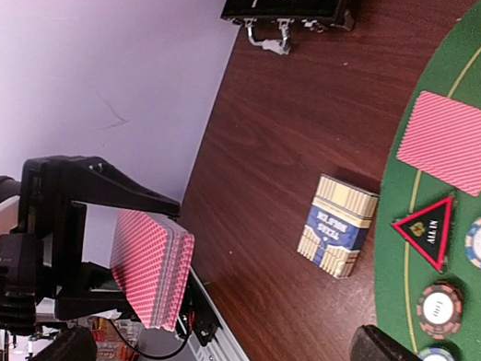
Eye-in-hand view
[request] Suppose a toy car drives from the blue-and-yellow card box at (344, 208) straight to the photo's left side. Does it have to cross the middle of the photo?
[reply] yes
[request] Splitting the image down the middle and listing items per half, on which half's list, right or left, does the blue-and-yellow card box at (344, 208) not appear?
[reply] left
